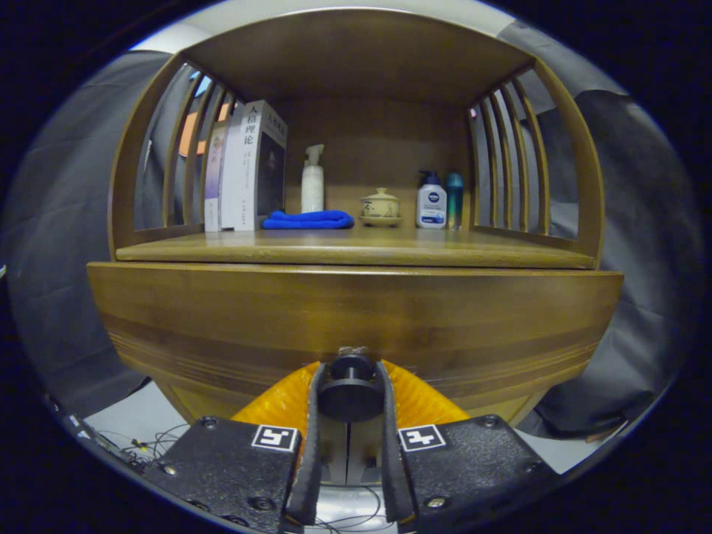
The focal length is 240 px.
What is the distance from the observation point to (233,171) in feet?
1.098

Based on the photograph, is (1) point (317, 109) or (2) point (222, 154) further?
(1) point (317, 109)

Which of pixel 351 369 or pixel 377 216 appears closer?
pixel 351 369

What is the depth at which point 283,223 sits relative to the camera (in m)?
0.364

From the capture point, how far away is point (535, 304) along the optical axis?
0.138m

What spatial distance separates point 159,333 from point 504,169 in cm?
54.3

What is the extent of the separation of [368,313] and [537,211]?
338 millimetres

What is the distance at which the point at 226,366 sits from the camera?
14.5 centimetres

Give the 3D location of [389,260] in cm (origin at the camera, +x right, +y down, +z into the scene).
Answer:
(2.1, -0.5, 14.9)

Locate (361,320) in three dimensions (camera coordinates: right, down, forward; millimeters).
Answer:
(3, 35, 138)

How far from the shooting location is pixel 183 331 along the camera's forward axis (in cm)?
14.1

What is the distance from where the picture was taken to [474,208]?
494 millimetres

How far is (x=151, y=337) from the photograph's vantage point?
5.69 inches

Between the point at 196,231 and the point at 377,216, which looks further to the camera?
the point at 377,216

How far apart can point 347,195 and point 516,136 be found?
37.3 cm

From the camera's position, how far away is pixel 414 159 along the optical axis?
0.486 m

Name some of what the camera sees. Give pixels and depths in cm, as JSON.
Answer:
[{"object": "white pump bottle", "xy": [431, 200], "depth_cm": 47.3}, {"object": "small lidded ceramic pot", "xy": [380, 205], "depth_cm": 43.3}, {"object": "white spray bottle", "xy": [312, 180], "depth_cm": 45.3}, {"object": "countertop", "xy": [355, 252], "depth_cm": 15.2}, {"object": "dark round knob", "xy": [350, 386], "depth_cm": 10.4}, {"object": "folded blue cloth", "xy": [309, 219], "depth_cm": 37.3}]

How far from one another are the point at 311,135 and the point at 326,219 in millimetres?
279
